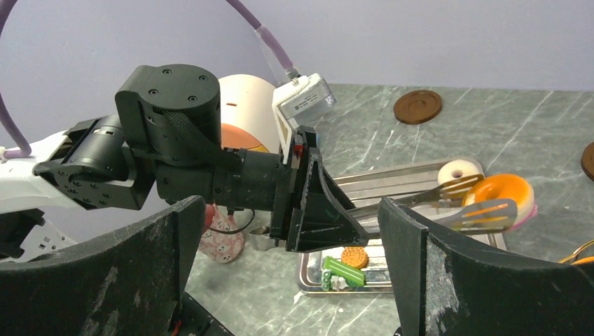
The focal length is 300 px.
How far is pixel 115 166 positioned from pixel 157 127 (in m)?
0.067

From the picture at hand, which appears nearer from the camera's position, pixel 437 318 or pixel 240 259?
pixel 437 318

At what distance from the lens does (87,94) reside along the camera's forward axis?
0.690 metres

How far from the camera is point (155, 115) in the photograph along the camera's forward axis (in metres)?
0.210

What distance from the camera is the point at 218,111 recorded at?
9.12 inches

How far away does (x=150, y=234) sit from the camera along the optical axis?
98 mm

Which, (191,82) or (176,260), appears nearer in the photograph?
(176,260)

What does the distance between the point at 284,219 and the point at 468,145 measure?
1.614ft

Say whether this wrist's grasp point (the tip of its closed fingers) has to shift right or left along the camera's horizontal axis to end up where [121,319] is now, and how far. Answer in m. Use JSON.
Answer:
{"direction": "left", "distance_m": 0.044}

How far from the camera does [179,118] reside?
0.209 meters

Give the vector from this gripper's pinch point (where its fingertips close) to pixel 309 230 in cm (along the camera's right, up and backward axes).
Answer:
(1.3, -4.2, -13.7)

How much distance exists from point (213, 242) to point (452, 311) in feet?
1.941

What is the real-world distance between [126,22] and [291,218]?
72.7cm

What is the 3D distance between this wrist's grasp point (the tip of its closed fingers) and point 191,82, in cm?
13.4

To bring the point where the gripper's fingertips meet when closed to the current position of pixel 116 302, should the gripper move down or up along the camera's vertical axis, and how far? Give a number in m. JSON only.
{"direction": "down", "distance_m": 0.017}

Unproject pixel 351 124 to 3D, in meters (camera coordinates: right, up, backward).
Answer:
(0.127, 0.111, -0.796)

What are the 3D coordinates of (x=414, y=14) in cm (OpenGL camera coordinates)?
(24.5, 33.4, -66.1)

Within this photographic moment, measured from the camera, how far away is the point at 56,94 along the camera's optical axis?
25.51 inches

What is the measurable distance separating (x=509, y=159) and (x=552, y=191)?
88 millimetres

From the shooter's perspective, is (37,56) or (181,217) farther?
(37,56)

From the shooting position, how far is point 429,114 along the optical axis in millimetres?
695

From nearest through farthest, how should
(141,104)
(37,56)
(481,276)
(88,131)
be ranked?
(481,276) < (141,104) < (88,131) < (37,56)

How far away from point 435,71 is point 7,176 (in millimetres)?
783

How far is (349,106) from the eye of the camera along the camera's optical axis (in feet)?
2.775

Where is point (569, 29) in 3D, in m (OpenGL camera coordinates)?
(0.470, 0.241, -0.530)

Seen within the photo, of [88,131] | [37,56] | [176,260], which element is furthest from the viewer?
[37,56]

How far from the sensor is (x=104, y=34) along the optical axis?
693 millimetres
